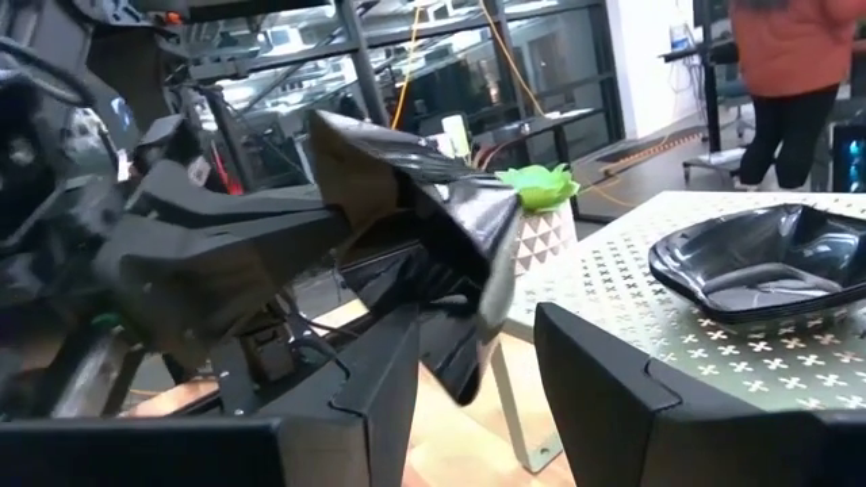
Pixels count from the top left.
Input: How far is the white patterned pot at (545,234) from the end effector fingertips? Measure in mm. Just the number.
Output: 352
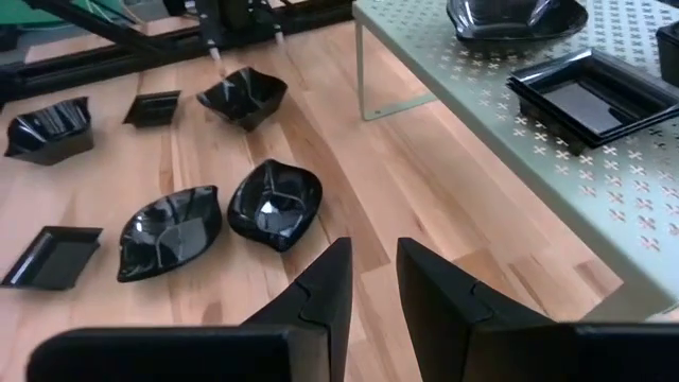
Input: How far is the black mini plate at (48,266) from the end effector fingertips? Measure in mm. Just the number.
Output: 341
